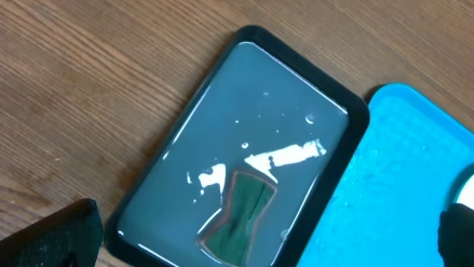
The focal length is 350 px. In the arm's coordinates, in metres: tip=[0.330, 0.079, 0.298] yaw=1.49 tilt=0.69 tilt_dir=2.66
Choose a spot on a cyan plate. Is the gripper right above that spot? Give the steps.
Cyan plate: at (371, 250)
Where the gripper would land: (185, 170)
Error right in the picture ≈ 0.227 m
Error up in the picture ≈ -0.097 m
Picture right, in the arm's axes = (cos(yaw), sin(yaw)) = (cos(1.49), sin(1.49)) = (0.081, 0.997)
Picture up, in the arm's axes = (-sin(yaw), cos(yaw)) = (-0.997, 0.081)
Move = error right · picture right + error up · picture up = 0.227 · (0.081, 0.997) + (-0.097) · (-0.997, 0.081) = (0.115, 0.218) m
New position = tip + move = (0.330, 0.079) + (0.115, 0.218) = (0.445, 0.297) m
Length of the move = √(0.115² + 0.218²) = 0.246 m
Lined up (within 0.02 m)? 0.246 ≥ 0.02, so no
